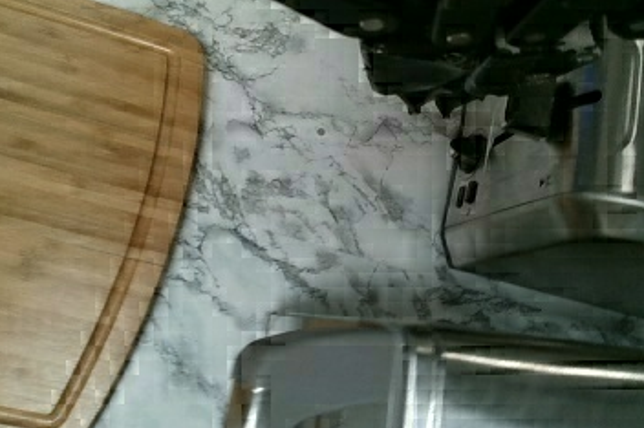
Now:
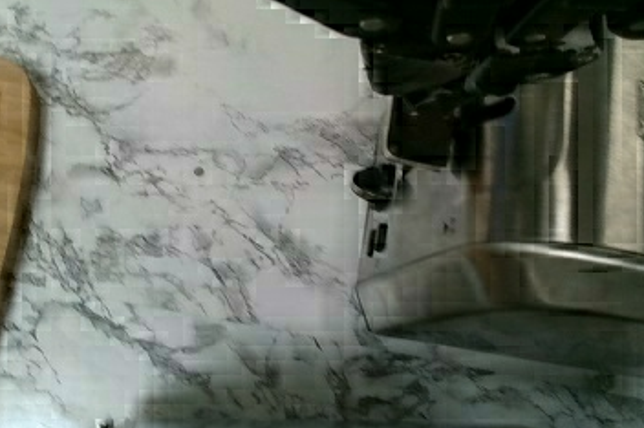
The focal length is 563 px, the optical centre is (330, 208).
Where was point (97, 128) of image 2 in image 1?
[246, 92]
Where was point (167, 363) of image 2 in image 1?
[296, 279]
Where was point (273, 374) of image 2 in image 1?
[373, 295]
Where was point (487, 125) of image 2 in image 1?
[575, 110]
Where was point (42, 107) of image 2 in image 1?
[206, 71]
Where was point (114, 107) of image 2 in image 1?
[259, 75]
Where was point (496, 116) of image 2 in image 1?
[584, 103]
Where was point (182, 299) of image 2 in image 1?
[307, 231]
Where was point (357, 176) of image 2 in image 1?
[454, 142]
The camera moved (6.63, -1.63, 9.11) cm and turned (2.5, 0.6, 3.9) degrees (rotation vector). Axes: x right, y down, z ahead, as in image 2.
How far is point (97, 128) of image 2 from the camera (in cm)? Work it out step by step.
Same point in image 1: (246, 92)
Lens distortion: small
Without the rotation = (246, 92) rotated by (-2.5, -0.6, -3.9) degrees = (234, 123)
Shift in x = 234 - 97 = 137 px
Pixels from centre = 234 - 330 = -96 px
Depth = (focal length · move right - pixels from centre · move ahead) / shift = (563 · 6.63 - (-96) · 9.11) / 137 = (3732.69 - (-874.56)) / 137 = 4607.25 / 137 = 33.6 cm
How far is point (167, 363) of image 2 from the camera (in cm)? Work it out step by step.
Same point in image 1: (296, 279)
Lens distortion: small
Without the rotation = (296, 279) rotated by (-2.5, -0.6, -3.9) degrees = (296, 307)
Shift in x = 296 - 167 = 129 px
Pixels from centre = 296 - 330 = -34 px
Depth = (focal length · move right - pixels from centre · move ahead) / shift = (563 · 6.63 - (-34) · 9.11) / 129 = (3732.69 - (-309.74)) / 129 = 4042.43 / 129 = 31.3 cm
